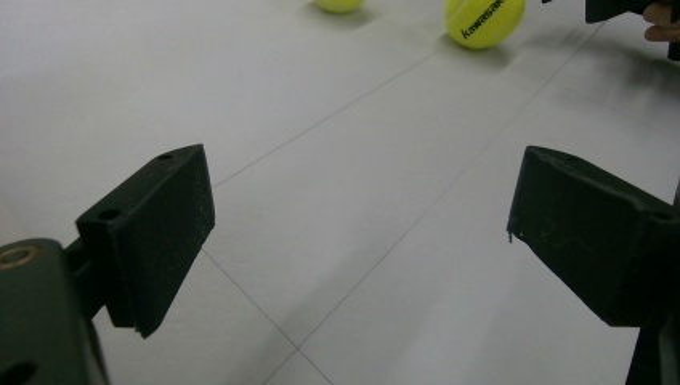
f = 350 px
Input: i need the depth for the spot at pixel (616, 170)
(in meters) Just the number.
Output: 0.234
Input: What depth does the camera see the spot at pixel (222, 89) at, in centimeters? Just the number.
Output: 24.1
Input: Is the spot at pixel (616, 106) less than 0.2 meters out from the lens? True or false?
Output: false
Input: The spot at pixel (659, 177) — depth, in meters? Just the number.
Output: 0.233
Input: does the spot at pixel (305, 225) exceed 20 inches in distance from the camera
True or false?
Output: false
